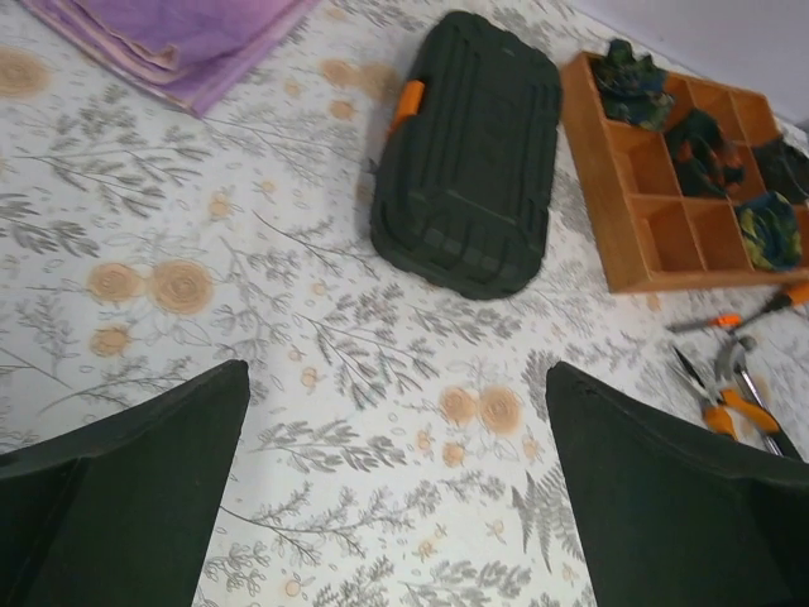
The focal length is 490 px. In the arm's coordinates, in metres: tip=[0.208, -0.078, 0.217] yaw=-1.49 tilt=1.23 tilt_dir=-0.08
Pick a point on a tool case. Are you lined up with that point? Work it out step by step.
Tool case: at (464, 176)
Spot straight below the gripper: (278, 427)
Gap right in the picture ≈ 0.113 m
Gap up in the picture ≈ 0.183 m
Picture right, in the arm's axes = (cos(yaw), sin(yaw)) = (cos(-1.49), sin(-1.49)) = (0.081, -0.997)
Picture up, in the arm's axes = (-sin(yaw), cos(yaw)) = (0.997, 0.081)
Move = gap right · picture right + gap up · picture up = 0.113 · (0.081, -0.997) + 0.183 · (0.997, 0.081) = (0.192, -0.098) m
New position = tip + move = (0.208, -0.078) + (0.192, -0.098) = (0.400, -0.176) m
Distance to move = √(0.192² + (-0.098)²) = 0.216 m
Lined up (within 0.02 m)? 0.216 ≥ 0.02, so no
